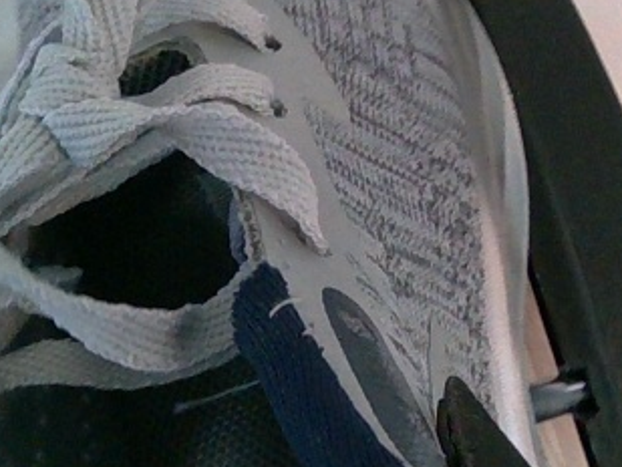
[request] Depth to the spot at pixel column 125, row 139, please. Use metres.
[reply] 0.090
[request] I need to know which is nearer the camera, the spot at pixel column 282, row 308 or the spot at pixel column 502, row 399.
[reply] spot at pixel column 282, row 308
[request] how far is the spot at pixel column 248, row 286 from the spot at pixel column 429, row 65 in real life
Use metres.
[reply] 0.079
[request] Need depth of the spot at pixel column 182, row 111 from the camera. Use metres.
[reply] 0.087
